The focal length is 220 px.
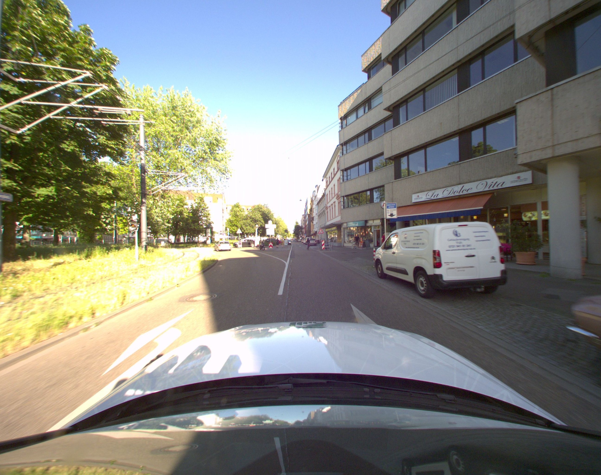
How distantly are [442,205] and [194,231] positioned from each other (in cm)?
5974

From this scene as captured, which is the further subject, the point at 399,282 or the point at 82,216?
the point at 82,216

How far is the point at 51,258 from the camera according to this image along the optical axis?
1207 centimetres

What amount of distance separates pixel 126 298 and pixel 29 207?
1085 cm

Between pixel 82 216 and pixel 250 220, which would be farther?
pixel 250 220

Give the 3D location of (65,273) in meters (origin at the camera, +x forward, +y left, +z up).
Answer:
(8.83, 9.38, -1.43)

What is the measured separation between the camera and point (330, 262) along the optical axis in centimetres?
1352

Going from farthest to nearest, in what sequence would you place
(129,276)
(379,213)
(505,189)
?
(379,213) → (505,189) → (129,276)

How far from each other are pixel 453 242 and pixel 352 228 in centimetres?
2890

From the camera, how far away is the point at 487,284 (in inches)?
216

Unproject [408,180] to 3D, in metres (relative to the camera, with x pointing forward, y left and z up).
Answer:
(15.96, -7.35, 3.90)

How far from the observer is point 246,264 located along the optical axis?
13408mm

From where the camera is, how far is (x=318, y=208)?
6758 cm

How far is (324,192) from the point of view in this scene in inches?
2379

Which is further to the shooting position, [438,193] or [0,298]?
[438,193]

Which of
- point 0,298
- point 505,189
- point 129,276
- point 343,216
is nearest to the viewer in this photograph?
point 0,298

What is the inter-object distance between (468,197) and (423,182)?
298cm

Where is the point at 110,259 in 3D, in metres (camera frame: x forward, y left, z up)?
(11.85, 10.25, -1.22)

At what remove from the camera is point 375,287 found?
6.80 m

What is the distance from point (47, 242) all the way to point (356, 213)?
3045 cm

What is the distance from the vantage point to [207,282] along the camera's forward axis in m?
8.27

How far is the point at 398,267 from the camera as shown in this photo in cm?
682

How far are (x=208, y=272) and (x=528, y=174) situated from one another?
15.6 m
